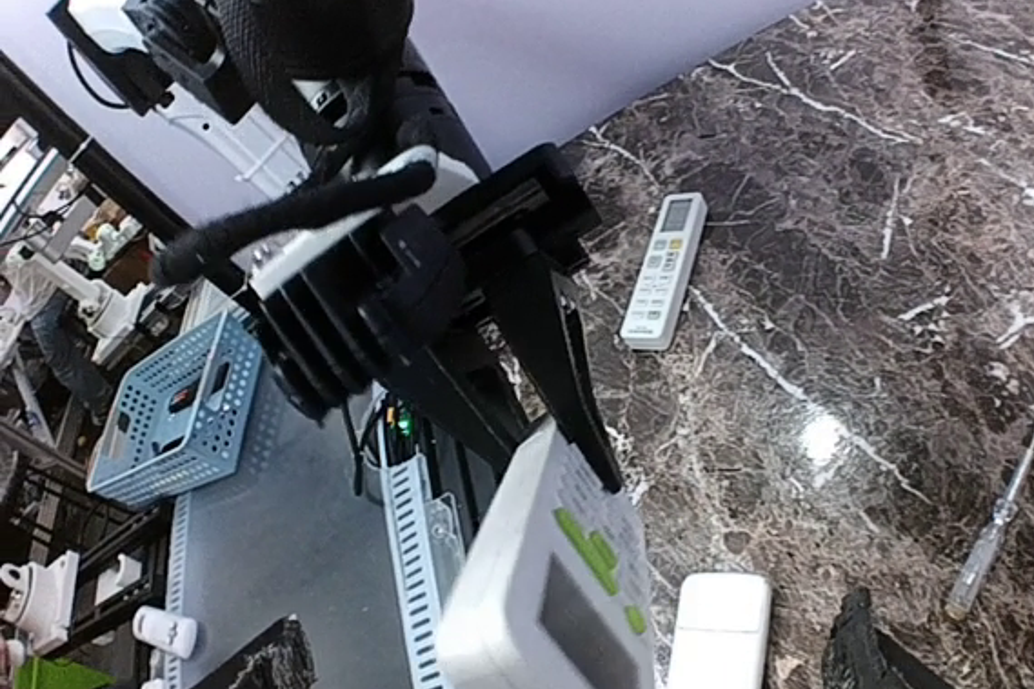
(1) With x growing to the right, is centre_x minus the white plastic remote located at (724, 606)'s x greater than zero?
Solution: No
(2) Want the white plastic remote closer to the image centre? Push it from which side, left or right?
Solution: Right
